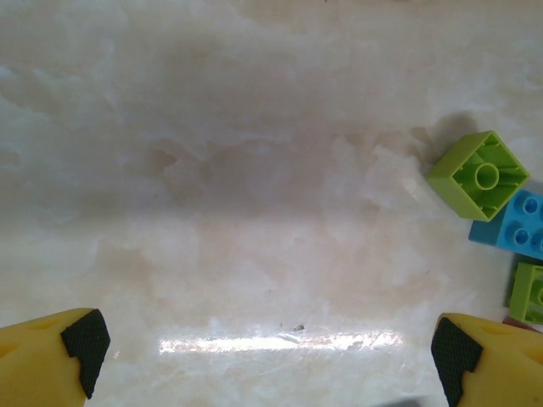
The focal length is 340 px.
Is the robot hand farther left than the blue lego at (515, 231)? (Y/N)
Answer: Y
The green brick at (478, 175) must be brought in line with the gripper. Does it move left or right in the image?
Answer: left
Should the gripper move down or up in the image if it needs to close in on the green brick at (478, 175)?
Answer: up
